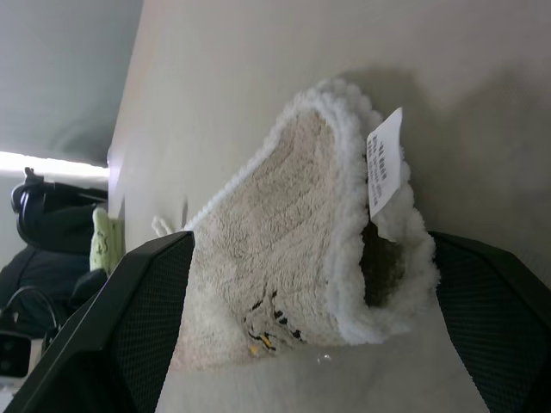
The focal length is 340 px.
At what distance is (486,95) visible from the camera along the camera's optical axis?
0.318 feet

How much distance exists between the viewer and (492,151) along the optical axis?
0.094 m

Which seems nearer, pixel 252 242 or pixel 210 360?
pixel 252 242

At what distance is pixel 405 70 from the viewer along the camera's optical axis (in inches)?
4.57

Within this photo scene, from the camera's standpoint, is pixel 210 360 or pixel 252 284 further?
pixel 210 360

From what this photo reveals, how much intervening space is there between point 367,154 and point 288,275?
0.049 m

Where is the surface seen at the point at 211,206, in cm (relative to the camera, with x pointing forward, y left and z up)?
(19.4, 3.4, 0.0)

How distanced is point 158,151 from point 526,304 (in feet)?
1.268

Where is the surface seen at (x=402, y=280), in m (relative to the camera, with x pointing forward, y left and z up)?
(0.083, -0.032, -0.018)

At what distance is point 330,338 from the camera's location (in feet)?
0.321

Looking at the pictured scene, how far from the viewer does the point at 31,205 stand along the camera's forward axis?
38.64 inches

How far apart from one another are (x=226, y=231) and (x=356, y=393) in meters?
0.092

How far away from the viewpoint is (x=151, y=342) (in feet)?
0.227

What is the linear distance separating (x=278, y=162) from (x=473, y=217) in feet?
0.240

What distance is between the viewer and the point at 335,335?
0.095m

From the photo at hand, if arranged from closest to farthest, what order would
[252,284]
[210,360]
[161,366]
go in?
[161,366] → [252,284] → [210,360]

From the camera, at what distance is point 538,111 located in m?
0.087
